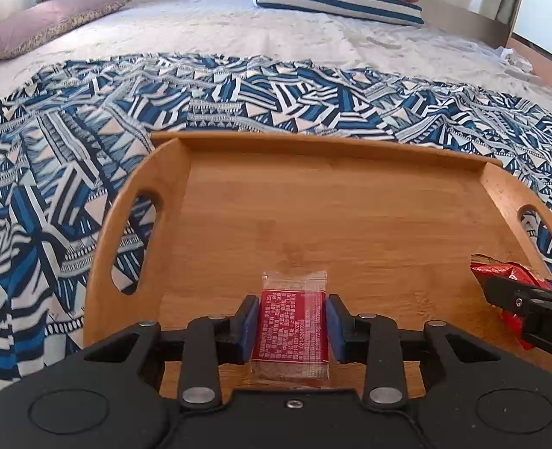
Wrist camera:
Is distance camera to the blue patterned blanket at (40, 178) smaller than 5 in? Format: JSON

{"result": false}

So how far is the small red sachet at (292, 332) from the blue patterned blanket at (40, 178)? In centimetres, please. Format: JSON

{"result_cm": 28.1}

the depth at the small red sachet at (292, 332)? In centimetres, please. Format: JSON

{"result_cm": 13.8}

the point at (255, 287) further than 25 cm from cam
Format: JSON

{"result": false}

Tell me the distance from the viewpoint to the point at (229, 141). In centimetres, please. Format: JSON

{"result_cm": 27.6}

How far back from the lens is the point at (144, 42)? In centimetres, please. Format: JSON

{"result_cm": 60.0}

